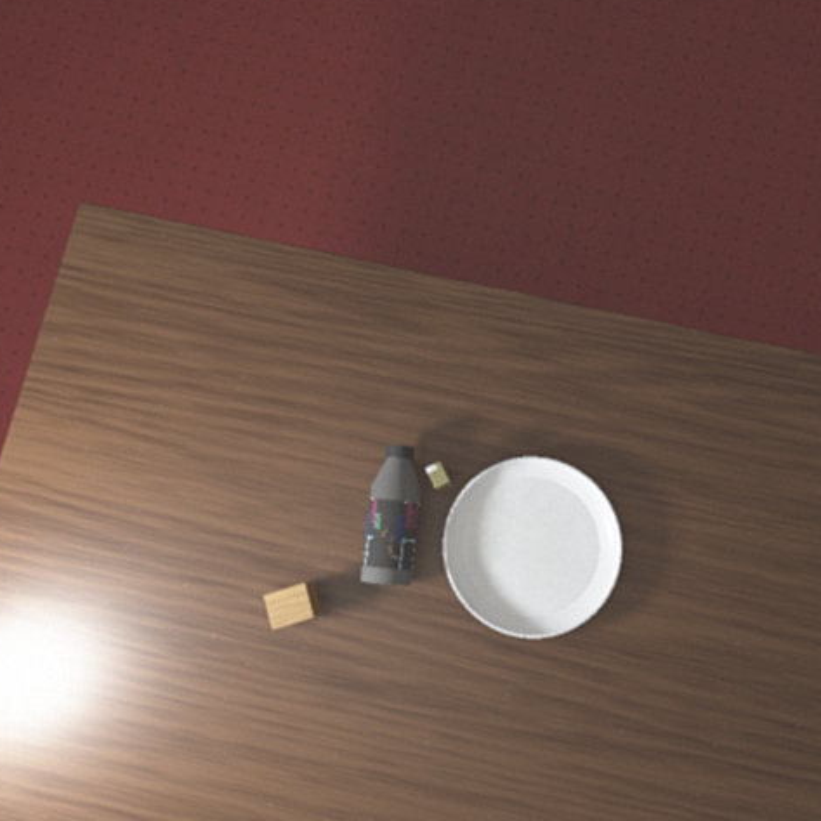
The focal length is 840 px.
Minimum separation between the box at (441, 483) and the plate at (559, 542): 1.4 cm
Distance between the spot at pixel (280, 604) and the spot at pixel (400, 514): 14.8 cm
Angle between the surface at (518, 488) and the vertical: 89 deg
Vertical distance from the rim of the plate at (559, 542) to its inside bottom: 1.9 cm
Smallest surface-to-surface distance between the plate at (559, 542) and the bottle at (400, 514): 2.9 cm
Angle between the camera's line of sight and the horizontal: 79 deg
